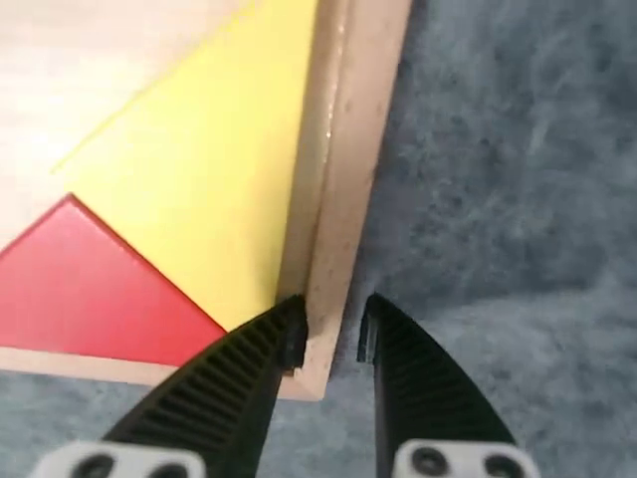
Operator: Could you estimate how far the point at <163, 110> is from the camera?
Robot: around 0.097 metres
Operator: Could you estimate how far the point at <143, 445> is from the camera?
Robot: around 0.077 metres
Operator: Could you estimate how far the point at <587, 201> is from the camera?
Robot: around 0.104 metres
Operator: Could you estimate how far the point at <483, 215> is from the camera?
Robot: around 0.108 metres
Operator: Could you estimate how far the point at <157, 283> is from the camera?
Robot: around 0.119 metres
